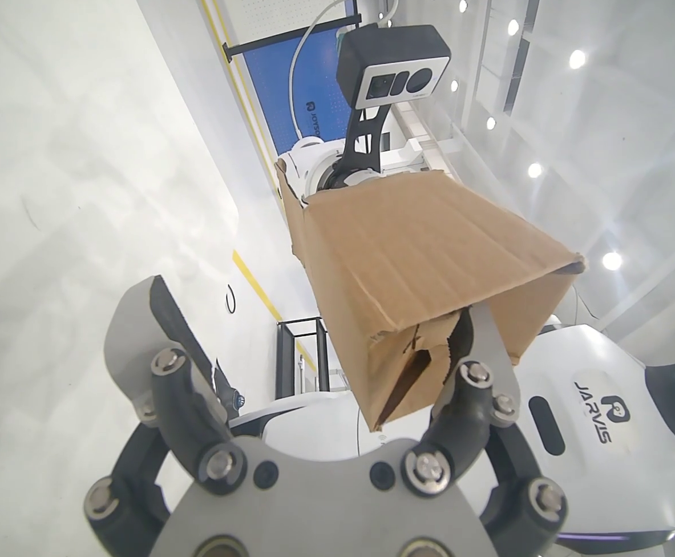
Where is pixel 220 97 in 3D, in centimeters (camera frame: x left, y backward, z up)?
(95.9, -217.0, 148.5)

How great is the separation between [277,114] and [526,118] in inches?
149.35

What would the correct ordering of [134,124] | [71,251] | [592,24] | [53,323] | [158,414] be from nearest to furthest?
[158,414], [53,323], [71,251], [134,124], [592,24]

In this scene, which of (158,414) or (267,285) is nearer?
(158,414)

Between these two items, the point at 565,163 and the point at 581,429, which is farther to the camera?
the point at 565,163

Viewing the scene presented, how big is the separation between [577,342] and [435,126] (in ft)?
21.73

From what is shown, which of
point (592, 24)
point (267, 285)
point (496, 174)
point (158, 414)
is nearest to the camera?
point (158, 414)

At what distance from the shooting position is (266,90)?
2.60m

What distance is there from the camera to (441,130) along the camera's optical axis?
5.74 m

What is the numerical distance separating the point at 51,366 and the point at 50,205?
0.12m

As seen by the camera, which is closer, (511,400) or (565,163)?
(511,400)

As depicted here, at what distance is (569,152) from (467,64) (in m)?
2.48

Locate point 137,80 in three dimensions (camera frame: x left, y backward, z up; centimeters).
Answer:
(24.7, -31.3, 24.5)

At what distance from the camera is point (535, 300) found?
0.11m

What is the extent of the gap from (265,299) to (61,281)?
223.3 cm

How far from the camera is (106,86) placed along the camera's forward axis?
0.26 meters

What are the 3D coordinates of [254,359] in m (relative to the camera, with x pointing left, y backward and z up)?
(0.610, -1.976, -0.599)

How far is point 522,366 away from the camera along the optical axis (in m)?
0.39

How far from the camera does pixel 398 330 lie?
8.0 cm

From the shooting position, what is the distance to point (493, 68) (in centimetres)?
427.9

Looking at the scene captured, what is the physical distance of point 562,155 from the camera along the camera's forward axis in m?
3.70

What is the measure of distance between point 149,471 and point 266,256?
8.590 feet

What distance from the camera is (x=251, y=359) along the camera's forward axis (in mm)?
1920
